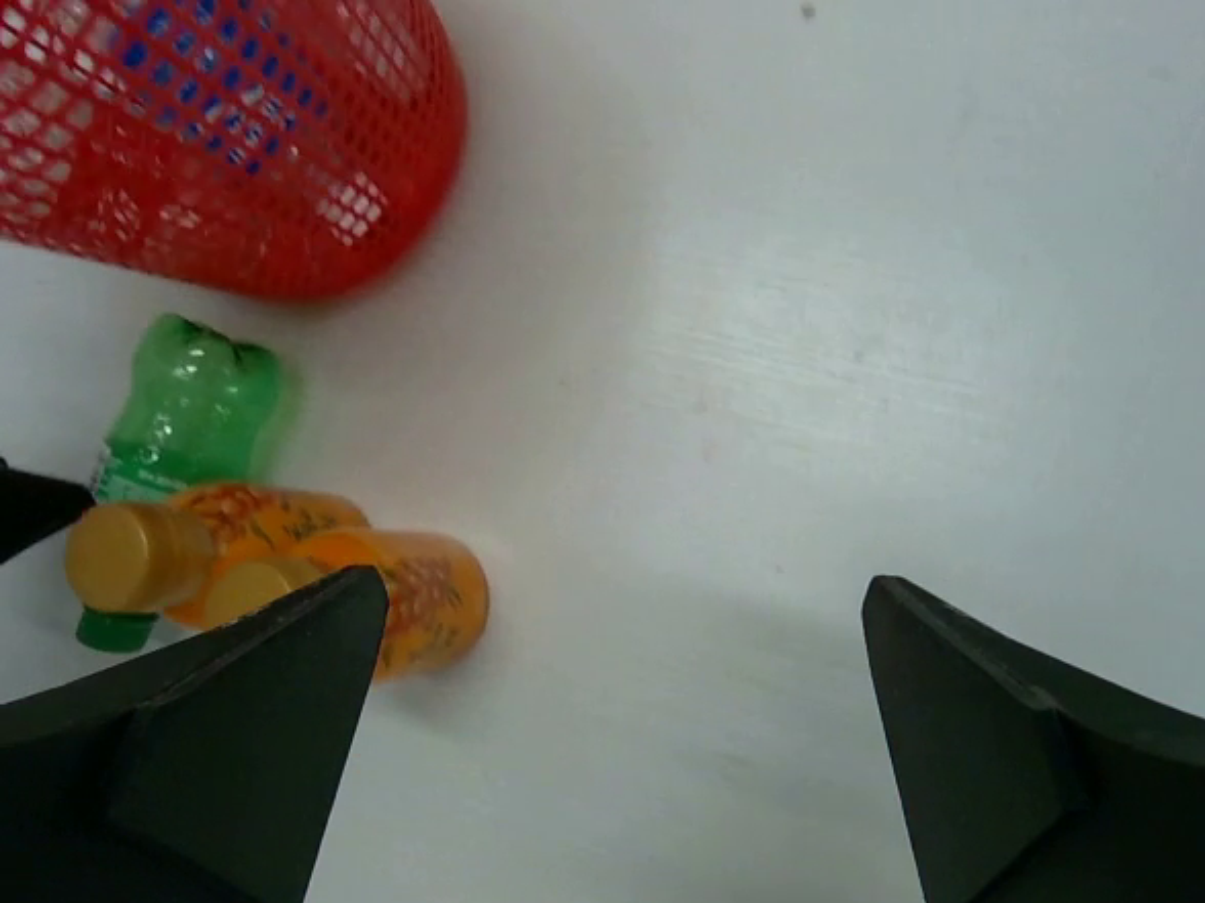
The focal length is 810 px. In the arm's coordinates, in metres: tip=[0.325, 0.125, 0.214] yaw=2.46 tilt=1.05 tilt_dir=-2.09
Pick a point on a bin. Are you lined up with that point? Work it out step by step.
Bin: pixel (226, 144)
Going straight down, the gripper lands at: (770, 605)
Offset right in the image ≈ -0.165 m
Offset up in the image ≈ 0.154 m
Image right, in the arm's axes = (cos(yaw), sin(yaw)) = (cos(2.46), sin(2.46)) = (-0.777, 0.630)
Image up, in the arm's axes = (-sin(yaw), cos(yaw)) = (-0.630, -0.777)
Move = offset right × image right + offset up × image up = -0.165 × (-0.777, 0.630) + 0.154 × (-0.630, -0.777) = (0.031, -0.224) m
Target = tip + move = (0.325, 0.125) + (0.031, -0.224) = (0.356, -0.099) m
Length of the move = √(0.031² + (-0.224)²) = 0.226 m
Lined up (within 0.02 m)? 0.226 ≥ 0.02, so no
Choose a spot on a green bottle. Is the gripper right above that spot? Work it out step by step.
Green bottle: pixel (189, 406)
Going straight down, the gripper lands at: (770, 605)
Offset right in the image ≈ -0.259 m
Offset up in the image ≈ 0.090 m
Image right, in the arm's axes = (cos(yaw), sin(yaw)) = (cos(2.46), sin(2.46)) = (-0.777, 0.630)
Image up, in the arm's axes = (-sin(yaw), cos(yaw)) = (-0.630, -0.777)
Move = offset right × image right + offset up × image up = -0.259 × (-0.777, 0.630) + 0.090 × (-0.630, -0.777) = (0.145, -0.233) m
Target = tip + move = (0.325, 0.125) + (0.145, -0.233) = (0.470, -0.108) m
Length of the move = √(0.145² + (-0.233)²) = 0.274 m
Lined up (within 0.02 m)? 0.274 ≥ 0.02, so no
